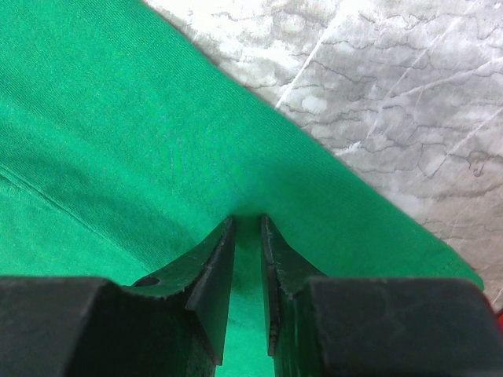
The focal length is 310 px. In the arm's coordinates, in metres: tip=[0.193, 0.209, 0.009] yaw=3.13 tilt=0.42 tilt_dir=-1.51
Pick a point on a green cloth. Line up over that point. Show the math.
Green cloth: pixel (131, 144)
Where the gripper would land: (247, 223)
Gap right in the image: about -0.050 m
Gap up in the image: about 0.039 m
Image right, in the arm's axes = (cos(yaw), sin(yaw)) = (cos(3.13), sin(3.13)) = (-1.000, 0.012)
Image up, in the arm's axes = (-sin(yaw), cos(yaw)) = (-0.012, -1.000)
Move = gap right * image right + gap up * image up = -0.050 * (-1.000, 0.012) + 0.039 * (-0.012, -1.000) = (0.050, -0.040) m
New position = tip + move = (0.193, 0.209) + (0.050, -0.040) = (0.243, 0.169) m
Length of the move = sqrt(0.050^2 + (-0.040)^2) = 0.064 m
Already lined up (within 0.02 m)? 0.064 >= 0.02, so no
